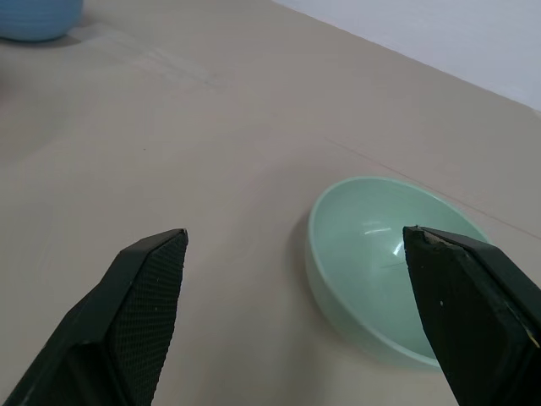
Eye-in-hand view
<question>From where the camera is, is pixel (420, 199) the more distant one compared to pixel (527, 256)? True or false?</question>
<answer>false</answer>
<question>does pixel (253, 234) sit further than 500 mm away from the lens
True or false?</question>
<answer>false</answer>
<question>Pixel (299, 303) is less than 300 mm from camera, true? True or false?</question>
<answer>true</answer>
